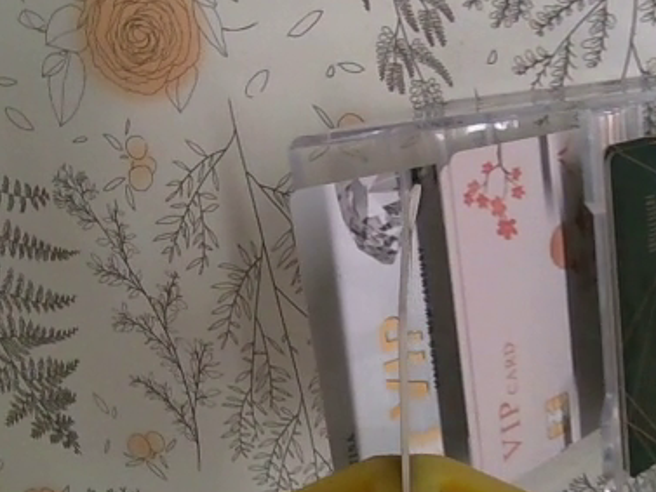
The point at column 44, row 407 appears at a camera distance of 278 mm.
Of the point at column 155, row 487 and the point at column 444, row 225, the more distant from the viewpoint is the point at column 155, row 487.
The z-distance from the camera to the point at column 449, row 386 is 176 mm.
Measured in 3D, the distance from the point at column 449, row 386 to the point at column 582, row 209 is 58 mm.
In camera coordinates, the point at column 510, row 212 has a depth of 162 mm.
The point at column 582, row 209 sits 172 mm from the camera.
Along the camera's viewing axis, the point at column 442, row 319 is 174 mm out.
